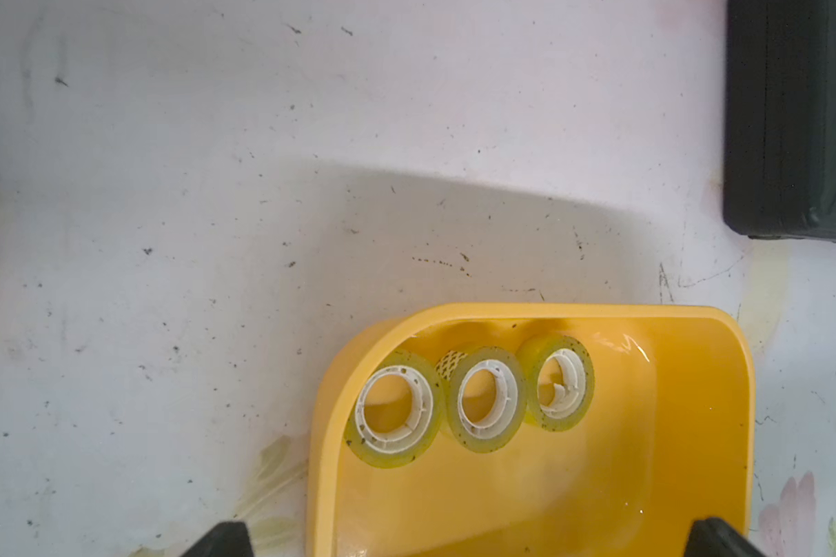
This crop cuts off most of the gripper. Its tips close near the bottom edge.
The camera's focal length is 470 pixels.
the black case at (829, 41) L/R of the gripper = Right
vertical gripper jog to the black case at (829, 41) in wrist frame = Up 0.084 metres
